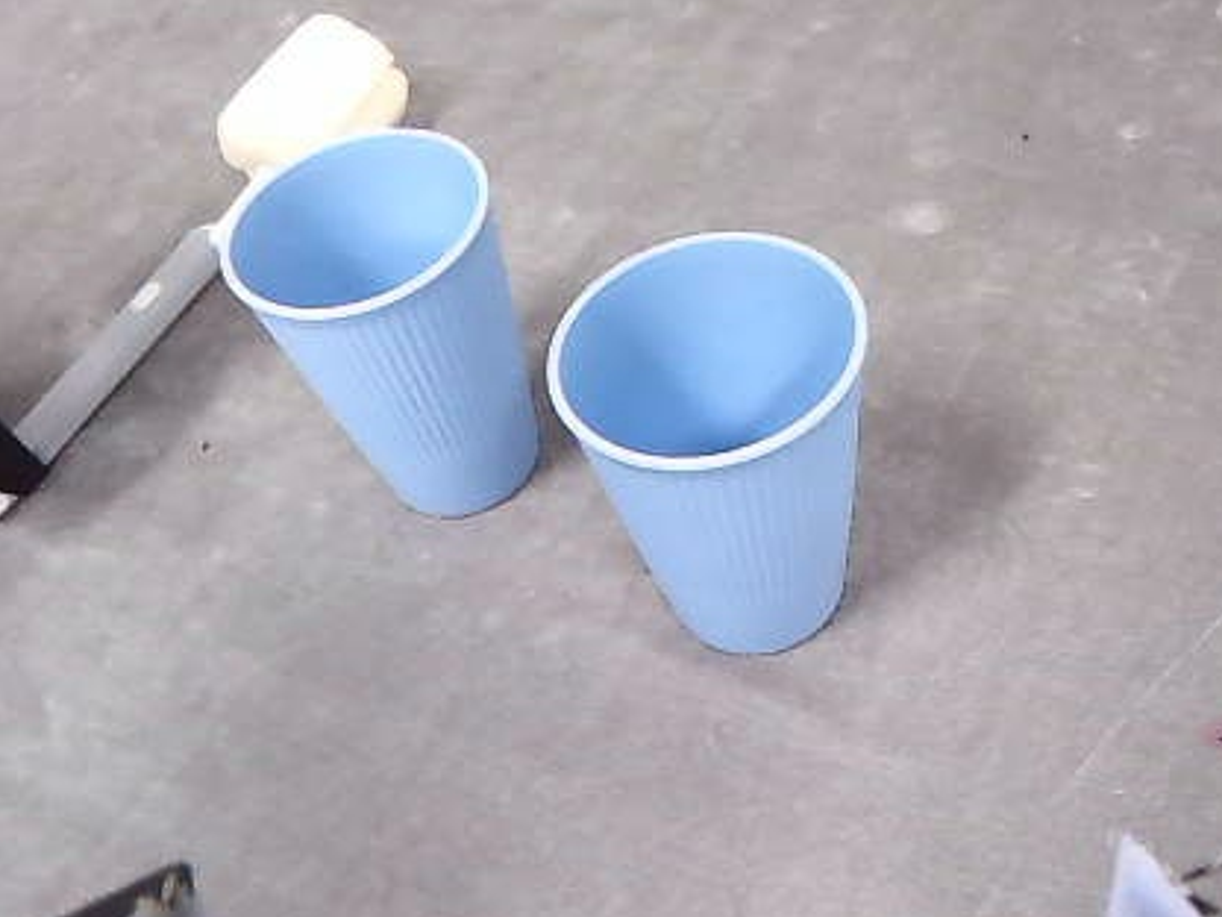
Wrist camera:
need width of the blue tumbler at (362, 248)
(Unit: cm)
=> About 6.9 centimeters
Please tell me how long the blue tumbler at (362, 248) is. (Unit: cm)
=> About 11.7 centimeters
